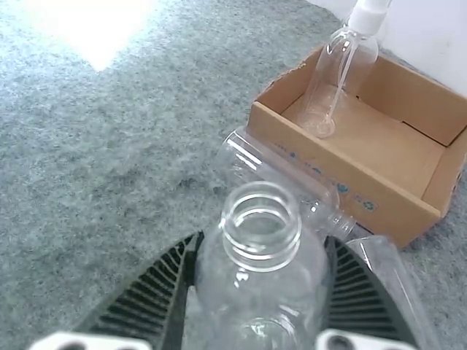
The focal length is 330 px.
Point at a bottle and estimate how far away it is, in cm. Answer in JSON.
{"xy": [261, 284], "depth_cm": 10.8}
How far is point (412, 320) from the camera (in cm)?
22.9
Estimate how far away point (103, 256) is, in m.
0.226
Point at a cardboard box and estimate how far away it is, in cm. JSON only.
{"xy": [392, 157], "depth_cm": 32.8}
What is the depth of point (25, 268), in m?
0.214
